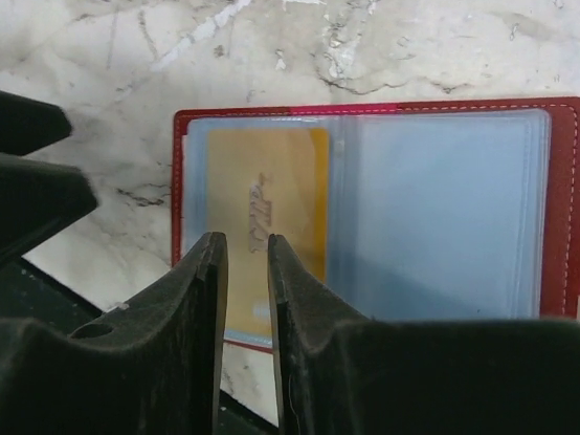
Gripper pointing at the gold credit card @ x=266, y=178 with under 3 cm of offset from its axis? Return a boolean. True
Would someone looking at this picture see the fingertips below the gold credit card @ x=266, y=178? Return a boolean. True
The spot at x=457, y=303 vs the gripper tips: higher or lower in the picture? Lower
